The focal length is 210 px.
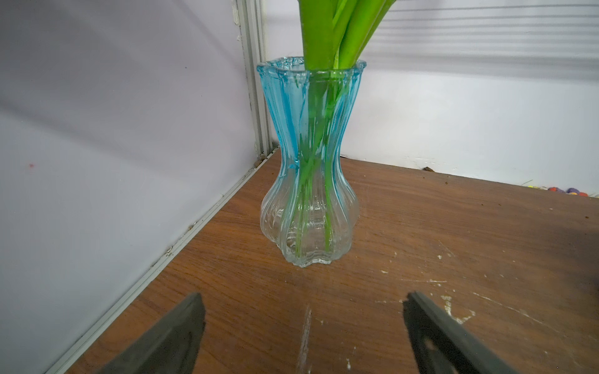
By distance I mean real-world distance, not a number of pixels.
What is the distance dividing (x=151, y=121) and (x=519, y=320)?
45.2cm

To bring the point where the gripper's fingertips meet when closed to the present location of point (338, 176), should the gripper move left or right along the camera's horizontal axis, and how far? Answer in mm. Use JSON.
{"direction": "right", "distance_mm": 37}

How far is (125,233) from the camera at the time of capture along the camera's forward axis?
0.853ft

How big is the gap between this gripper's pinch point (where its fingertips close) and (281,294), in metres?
0.143

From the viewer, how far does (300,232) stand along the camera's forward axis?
0.209 metres

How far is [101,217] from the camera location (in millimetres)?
233

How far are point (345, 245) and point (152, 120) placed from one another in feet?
0.921

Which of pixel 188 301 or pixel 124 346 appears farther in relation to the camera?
pixel 124 346

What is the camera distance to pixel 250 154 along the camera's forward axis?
1.632 ft

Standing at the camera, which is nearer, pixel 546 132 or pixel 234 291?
pixel 234 291

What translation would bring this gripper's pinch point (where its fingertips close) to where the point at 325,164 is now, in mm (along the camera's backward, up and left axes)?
(-95, 67, -22)

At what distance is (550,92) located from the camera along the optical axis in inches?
13.53

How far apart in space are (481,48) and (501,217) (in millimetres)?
259

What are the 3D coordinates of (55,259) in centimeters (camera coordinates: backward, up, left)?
(-20.2, -6.8, 23.7)

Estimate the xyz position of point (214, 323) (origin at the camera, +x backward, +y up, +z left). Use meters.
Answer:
(-0.203, -0.125, 0.084)

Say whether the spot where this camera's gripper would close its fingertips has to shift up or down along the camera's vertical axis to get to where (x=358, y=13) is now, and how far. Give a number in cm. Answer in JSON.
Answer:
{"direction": "up", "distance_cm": 14.8}

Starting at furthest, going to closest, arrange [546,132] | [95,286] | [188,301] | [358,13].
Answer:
1. [546,132]
2. [95,286]
3. [358,13]
4. [188,301]

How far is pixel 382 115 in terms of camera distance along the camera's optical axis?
1.432ft

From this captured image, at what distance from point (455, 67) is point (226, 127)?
16.79 inches

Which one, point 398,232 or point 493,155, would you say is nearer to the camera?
point 398,232

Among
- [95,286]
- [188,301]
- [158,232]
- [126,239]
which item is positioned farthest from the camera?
[158,232]

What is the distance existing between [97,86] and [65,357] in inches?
9.54

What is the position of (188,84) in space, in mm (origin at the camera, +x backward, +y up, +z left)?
(-313, 139, 169)

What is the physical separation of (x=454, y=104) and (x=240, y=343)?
479 mm

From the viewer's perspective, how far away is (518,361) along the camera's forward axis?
175 mm

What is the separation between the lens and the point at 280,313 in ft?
0.687

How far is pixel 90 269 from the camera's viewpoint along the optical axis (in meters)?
0.229
